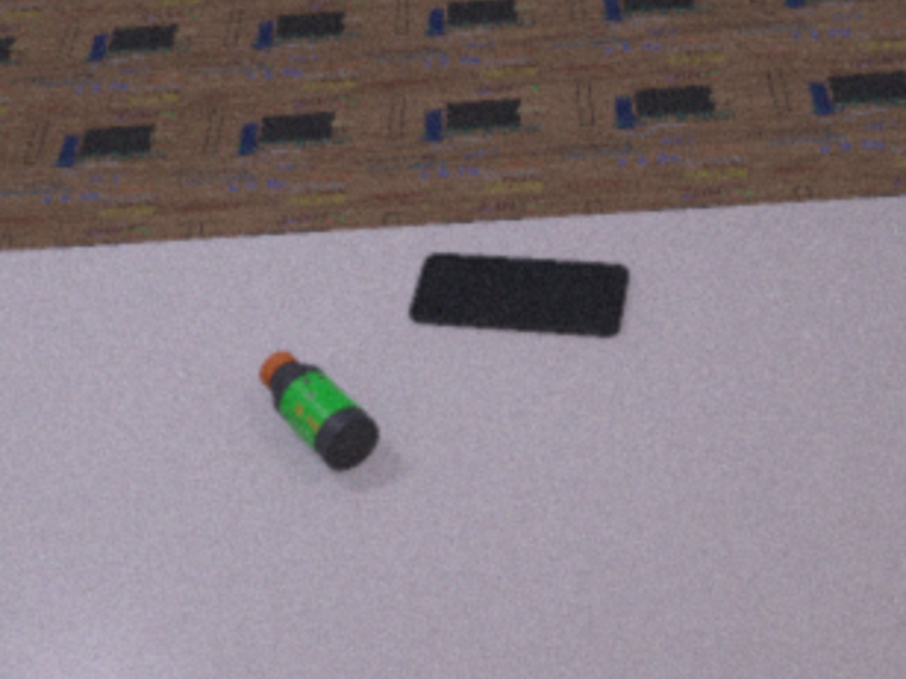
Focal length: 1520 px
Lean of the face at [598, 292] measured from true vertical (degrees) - 90°
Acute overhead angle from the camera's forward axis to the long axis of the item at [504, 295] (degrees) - 75°
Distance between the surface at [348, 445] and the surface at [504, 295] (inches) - 7.6 inches
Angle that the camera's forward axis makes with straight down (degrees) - 46°
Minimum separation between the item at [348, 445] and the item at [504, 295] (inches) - 3.8 inches
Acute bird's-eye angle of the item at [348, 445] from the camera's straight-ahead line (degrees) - 33°
